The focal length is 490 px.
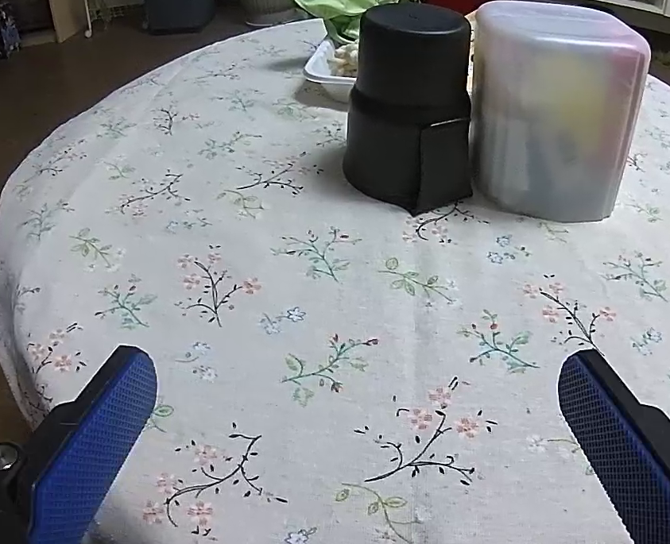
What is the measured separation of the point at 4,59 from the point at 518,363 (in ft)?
8.834

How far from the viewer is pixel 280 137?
0.378 m

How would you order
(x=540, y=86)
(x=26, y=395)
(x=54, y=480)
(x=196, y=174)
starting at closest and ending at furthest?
(x=54, y=480)
(x=540, y=86)
(x=26, y=395)
(x=196, y=174)

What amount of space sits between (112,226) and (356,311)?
0.570ft

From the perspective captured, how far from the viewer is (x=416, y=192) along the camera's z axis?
0.303 meters

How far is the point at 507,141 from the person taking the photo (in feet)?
0.914

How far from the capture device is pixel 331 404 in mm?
218

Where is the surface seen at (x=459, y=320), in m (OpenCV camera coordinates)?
(0.065, 0.026, 0.250)

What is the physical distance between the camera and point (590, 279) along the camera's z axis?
26.5 centimetres

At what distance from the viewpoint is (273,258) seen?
284mm

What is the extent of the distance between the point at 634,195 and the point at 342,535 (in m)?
0.312

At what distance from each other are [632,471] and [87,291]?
0.275 meters

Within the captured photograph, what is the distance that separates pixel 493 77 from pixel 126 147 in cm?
29.0

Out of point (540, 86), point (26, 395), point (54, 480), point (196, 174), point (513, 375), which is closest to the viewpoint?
point (54, 480)

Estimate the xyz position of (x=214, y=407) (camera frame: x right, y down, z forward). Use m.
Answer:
(-0.055, 0.063, 0.216)

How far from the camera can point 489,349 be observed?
23.6cm

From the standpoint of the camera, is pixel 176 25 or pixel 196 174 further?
pixel 176 25

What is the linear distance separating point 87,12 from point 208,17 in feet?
2.228

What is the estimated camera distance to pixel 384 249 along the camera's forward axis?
11.32 inches

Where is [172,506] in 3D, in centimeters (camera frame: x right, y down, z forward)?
(-6.8, 9.9, 18.0)

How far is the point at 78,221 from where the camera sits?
30.5cm

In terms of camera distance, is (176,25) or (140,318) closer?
(140,318)

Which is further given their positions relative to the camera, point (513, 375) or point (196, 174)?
point (196, 174)
